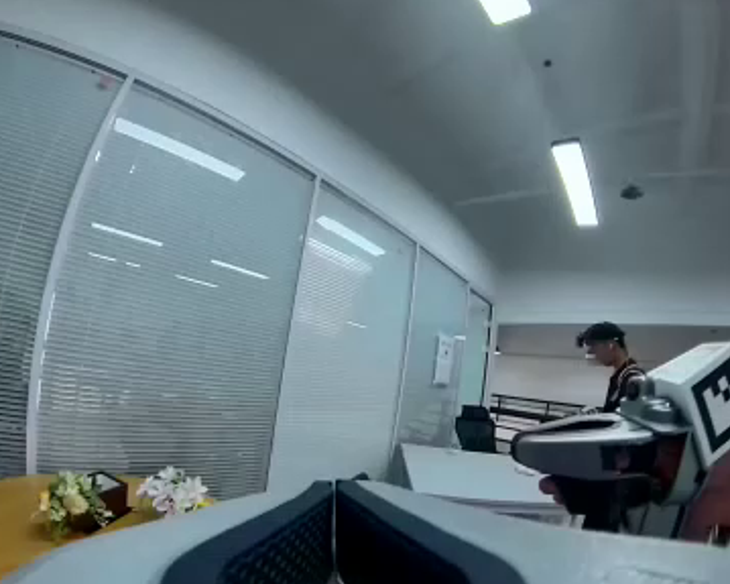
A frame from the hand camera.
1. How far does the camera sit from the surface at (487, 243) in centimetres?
Roughly 400 centimeters
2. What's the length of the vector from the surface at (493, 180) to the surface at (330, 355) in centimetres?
Roughly 270 centimeters
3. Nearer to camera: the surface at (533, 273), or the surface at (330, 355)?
The surface at (330, 355)
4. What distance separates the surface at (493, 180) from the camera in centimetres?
Roughly 323 centimeters
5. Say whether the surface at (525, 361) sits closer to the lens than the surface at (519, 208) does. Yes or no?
No
